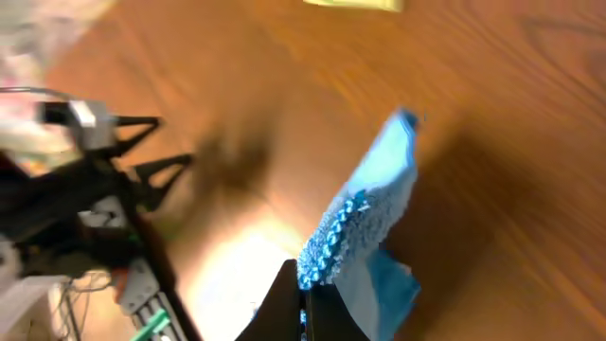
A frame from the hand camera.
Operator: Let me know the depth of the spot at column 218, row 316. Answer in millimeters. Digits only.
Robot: 437
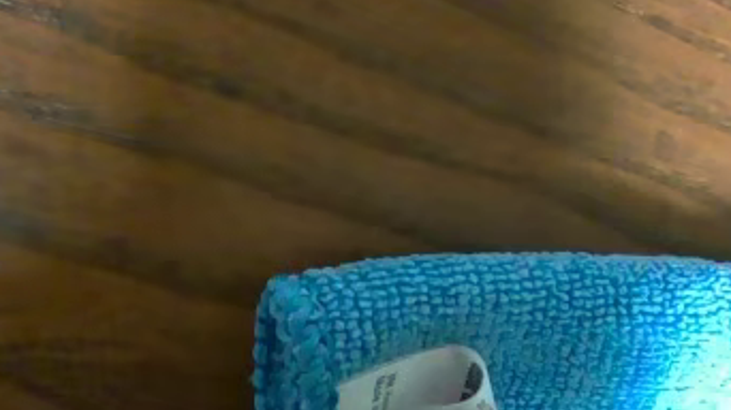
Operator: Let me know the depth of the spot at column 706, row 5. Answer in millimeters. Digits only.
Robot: 118
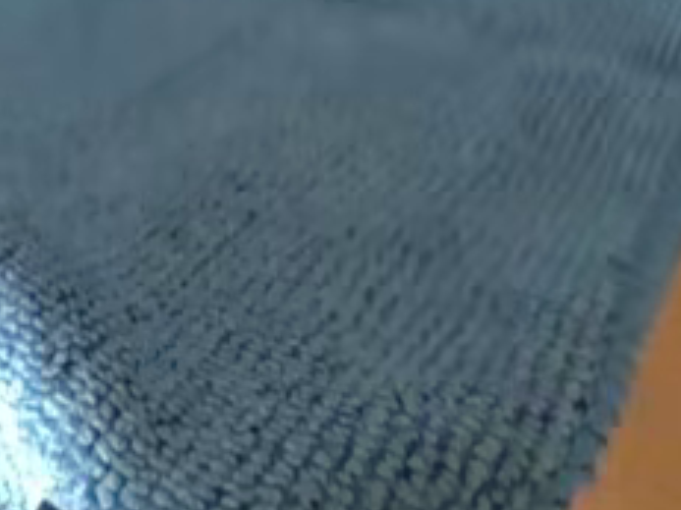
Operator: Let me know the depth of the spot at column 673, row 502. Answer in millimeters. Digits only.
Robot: 213
